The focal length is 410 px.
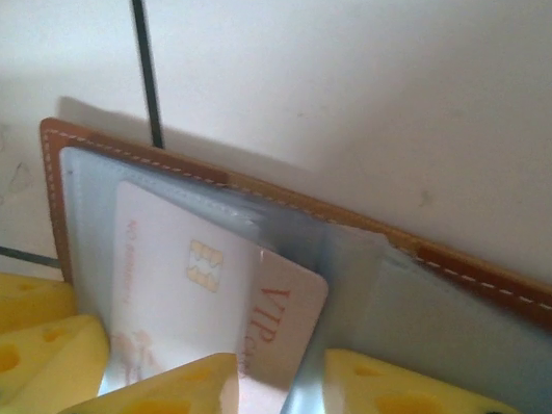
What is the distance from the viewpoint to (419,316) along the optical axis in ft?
0.248

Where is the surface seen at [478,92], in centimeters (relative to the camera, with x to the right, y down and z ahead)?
(3.3, -1.9, 6.8)

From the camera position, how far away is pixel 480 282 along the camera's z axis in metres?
0.072

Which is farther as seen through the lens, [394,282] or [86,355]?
[86,355]

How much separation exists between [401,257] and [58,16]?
104mm

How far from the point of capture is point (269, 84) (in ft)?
0.277

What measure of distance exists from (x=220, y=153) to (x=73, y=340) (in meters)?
0.064

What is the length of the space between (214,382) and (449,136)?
6.0cm

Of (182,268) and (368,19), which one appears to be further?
(182,268)

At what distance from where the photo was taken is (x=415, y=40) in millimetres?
70

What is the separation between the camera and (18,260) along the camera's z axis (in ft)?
0.503

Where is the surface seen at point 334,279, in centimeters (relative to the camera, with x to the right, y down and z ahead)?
(1.2, 1.5, 8.3)

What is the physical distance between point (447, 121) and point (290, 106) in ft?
0.098

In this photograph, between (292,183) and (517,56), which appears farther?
(292,183)

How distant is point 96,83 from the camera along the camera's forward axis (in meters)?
0.108

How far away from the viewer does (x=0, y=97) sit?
12.9cm

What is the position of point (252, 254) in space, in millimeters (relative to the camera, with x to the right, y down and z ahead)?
(-5, 10, 88)

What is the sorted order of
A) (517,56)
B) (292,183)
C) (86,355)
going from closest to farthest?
(517,56) → (292,183) → (86,355)

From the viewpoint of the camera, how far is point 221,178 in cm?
9.5

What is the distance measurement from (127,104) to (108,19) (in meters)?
0.020

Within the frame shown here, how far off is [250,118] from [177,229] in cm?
3.2

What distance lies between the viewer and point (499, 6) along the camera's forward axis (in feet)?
0.208

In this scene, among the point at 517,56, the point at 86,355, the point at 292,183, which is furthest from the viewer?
the point at 86,355
